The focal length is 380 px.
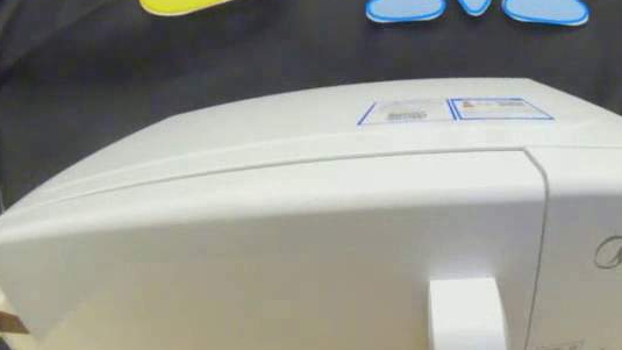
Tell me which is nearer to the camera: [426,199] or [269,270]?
[426,199]

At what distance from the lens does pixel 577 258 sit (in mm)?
91

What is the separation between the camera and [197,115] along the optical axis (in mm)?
353

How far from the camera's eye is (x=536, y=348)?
4.24 inches

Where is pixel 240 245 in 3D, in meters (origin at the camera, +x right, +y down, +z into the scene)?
(-0.025, 0.025, 0.121)

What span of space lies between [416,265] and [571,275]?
0.173 ft

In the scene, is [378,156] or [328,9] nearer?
[378,156]

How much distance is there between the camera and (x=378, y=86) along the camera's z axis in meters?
0.312

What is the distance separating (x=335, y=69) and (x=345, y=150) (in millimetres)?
529

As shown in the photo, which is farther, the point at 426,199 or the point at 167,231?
the point at 167,231

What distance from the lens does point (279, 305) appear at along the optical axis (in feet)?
0.417

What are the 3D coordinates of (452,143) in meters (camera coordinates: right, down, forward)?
(0.049, -0.013, 0.123)

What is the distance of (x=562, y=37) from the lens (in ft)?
1.662

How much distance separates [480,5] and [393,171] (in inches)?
23.41

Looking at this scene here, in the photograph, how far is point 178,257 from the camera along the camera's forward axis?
131mm

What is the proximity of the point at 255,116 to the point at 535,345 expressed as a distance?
0.226 metres

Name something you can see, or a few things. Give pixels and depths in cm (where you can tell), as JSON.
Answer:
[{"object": "white appliance", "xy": [14, 341]}, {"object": "white microwave oven", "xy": [305, 281], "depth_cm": 11.9}]

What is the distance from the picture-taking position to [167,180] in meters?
0.151
